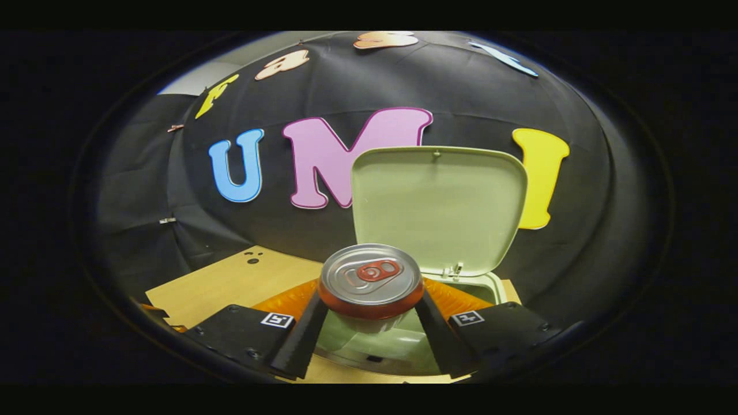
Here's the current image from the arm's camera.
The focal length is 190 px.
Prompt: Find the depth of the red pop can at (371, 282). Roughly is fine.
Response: 10cm.

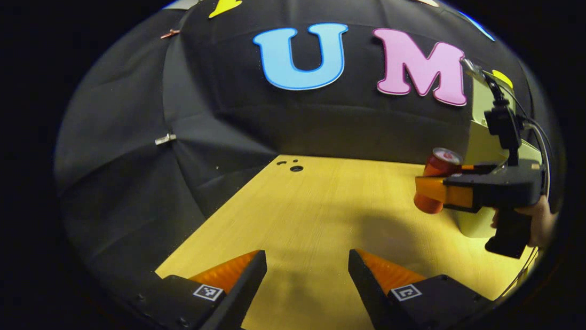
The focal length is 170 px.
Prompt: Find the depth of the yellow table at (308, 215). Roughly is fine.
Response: 42cm.

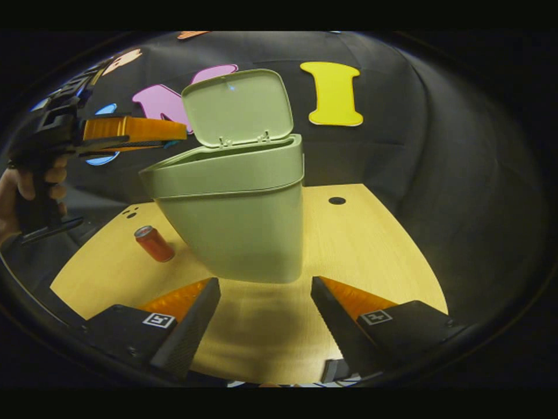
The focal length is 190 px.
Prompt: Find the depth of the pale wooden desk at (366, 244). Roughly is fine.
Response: 40cm.

